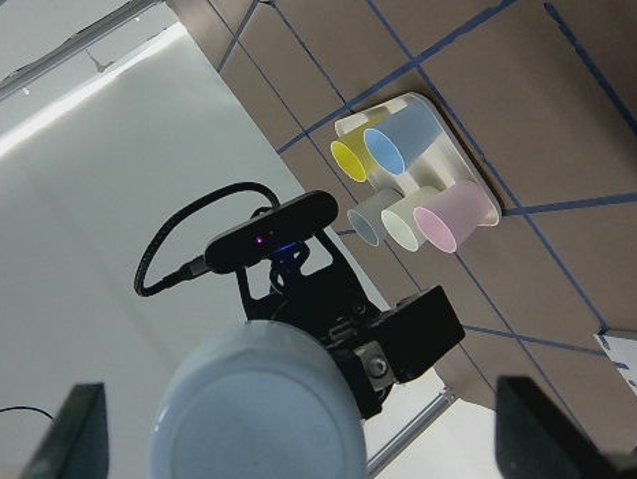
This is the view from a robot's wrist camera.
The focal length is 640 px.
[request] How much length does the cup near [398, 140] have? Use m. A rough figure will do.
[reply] 0.10 m
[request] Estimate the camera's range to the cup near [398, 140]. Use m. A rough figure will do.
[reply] 0.82 m
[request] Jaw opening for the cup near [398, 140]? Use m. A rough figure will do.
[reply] 0.07 m
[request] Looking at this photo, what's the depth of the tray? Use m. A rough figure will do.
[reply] 0.91 m
